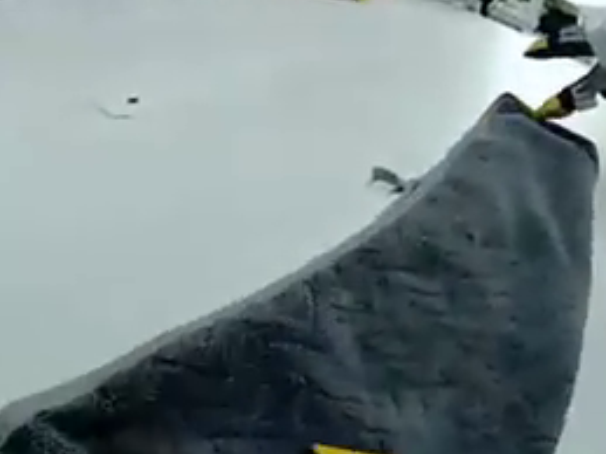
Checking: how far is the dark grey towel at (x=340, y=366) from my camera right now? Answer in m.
0.212
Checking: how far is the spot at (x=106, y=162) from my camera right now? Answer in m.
0.332
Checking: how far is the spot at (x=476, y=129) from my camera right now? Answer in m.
0.495
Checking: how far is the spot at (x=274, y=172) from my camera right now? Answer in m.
0.370
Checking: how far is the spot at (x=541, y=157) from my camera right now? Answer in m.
0.474
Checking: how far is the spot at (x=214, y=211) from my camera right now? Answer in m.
0.311
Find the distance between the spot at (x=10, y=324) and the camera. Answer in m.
0.199
